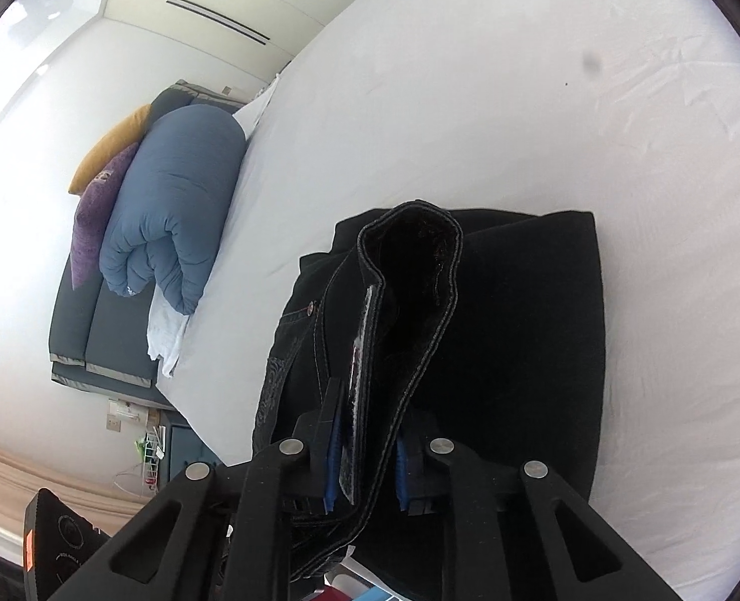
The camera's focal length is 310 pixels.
**Find the depth of point 131,364.
A: 209.0 centimetres
B: 142.4 centimetres**
B: 142.4 centimetres

**How far away from the viewer does point 587,135 sit?
A: 8.3 centimetres
B: 16.7 centimetres**
B: 16.7 centimetres

**Distance, point 582,131 to point 131,364?
A: 21.2 centimetres
B: 97.5 centimetres
C: 209.2 centimetres
D: 45.4 centimetres**
C: 209.2 centimetres

**How much distance separates the camera from point 310,494?
A: 10.3 centimetres
B: 6.3 centimetres
C: 3.9 centimetres**
B: 6.3 centimetres

**What's the range from the camera to point 172,291?
A: 146.0 centimetres
B: 95.3 centimetres
C: 40.6 centimetres
D: 62.2 centimetres**
B: 95.3 centimetres

